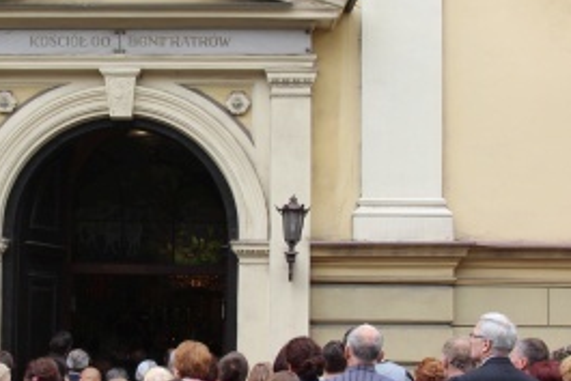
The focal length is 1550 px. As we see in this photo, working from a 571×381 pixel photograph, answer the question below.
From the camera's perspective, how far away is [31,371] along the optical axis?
34.5 feet

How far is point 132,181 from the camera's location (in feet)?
57.6

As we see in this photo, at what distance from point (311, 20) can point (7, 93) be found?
3159mm

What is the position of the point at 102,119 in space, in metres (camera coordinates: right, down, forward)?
(-1.86, -0.72, 15.69)

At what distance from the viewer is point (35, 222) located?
53.9 feet

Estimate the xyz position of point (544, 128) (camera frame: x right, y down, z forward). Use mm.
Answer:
(2558, -618, 15798)

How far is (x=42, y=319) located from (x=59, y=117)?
239cm

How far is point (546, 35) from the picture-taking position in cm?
1594

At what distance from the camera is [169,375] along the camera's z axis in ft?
36.2

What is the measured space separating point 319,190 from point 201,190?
85.9 inches

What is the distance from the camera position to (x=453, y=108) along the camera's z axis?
15793 mm

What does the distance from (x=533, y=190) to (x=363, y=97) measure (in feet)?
6.29

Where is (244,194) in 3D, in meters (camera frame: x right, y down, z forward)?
(-0.41, 0.04, 15.52)

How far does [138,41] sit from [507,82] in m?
3.71

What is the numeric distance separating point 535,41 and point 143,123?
4025mm

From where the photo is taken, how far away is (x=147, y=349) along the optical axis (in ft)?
58.6

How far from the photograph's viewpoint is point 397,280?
606 inches

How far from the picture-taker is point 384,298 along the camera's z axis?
50.5ft
